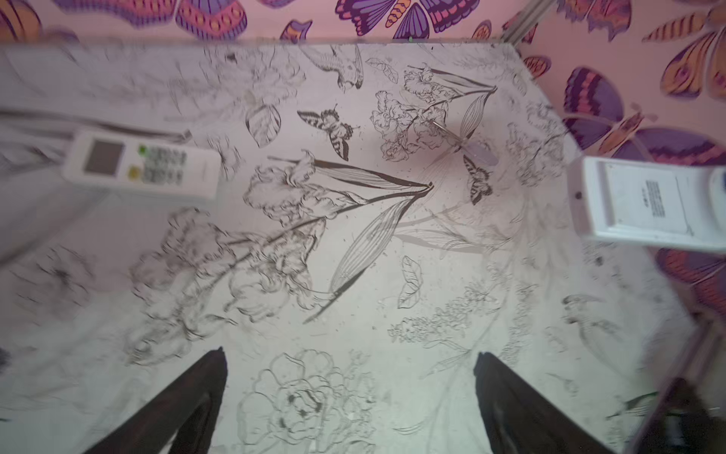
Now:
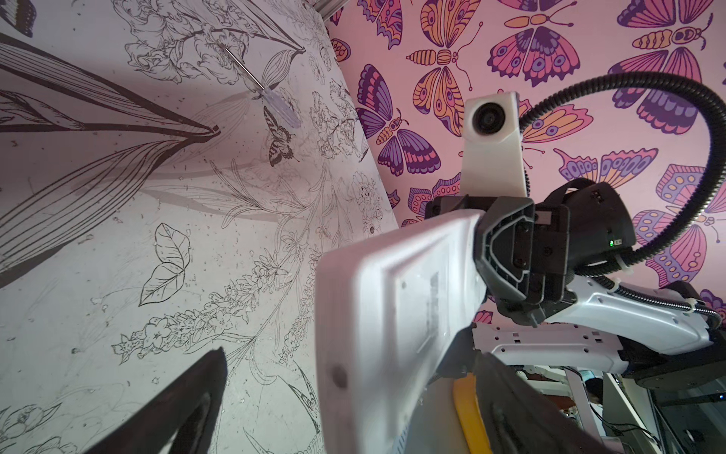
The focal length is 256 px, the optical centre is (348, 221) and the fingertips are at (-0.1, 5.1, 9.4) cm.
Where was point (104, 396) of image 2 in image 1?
[387, 358]
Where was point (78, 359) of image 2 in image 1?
[375, 333]
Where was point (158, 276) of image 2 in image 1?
[405, 291]
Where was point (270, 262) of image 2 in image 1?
[478, 289]
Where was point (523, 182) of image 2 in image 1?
out of view
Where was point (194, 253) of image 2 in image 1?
[424, 277]
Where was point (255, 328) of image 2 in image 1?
[470, 343]
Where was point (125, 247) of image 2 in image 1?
[389, 270]
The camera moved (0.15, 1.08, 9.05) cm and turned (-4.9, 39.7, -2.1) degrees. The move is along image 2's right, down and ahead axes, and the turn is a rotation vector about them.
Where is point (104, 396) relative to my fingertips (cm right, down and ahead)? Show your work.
Match in image 1: (387, 358)
Lens distortion: small
With the camera's turn undone = (387, 358) rotated by (4.9, -39.7, 2.1) degrees = (191, 347)
Disparity in x = 191 - 104 = 87 px
Pixels from centre = 191 - 348 = -157 px
Depth = (focal length * move right - pixels from centre * move ahead) / disparity = (256 * 0.15 - (-157) * 9.05) / 87 = (38.4 - (-1420.85)) / 87 = 1459.25 / 87 = 16.8 cm
Right of the camera: about -16.1 cm
Down from the camera: about 10.8 cm
Offset = (right, down, depth) - fingertips = (-16.1, 10.8, 16.8) - (-0.1, 5.1, 9.4) = (-16.0, 5.7, 7.4) cm
If I closed now, would that point be between the fingertips? no
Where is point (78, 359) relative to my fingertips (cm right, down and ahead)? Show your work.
Match in image 1: (375, 333)
Lens distortion: small
With the camera's turn undone = (375, 333) rotated by (4.9, -39.7, 2.1) degrees = (175, 323)
Disparity in x = 175 - 78 = 97 px
Pixels from centre = 175 - 348 = -173 px
Depth = (focal length * move right - pixels from centre * move ahead) / disparity = (256 * 0.15 - (-173) * 9.05) / 97 = (38.4 - (-1565.65)) / 97 = 1604.05 / 97 = 16.5 cm
Right of the camera: about -17.5 cm
Down from the camera: about 8.3 cm
Offset = (right, down, depth) - fingertips = (-17.5, 8.3, 16.5) - (-0.1, 5.1, 9.4) = (-17.4, 3.2, 7.1) cm
If I closed now, would that point be between the fingertips? no
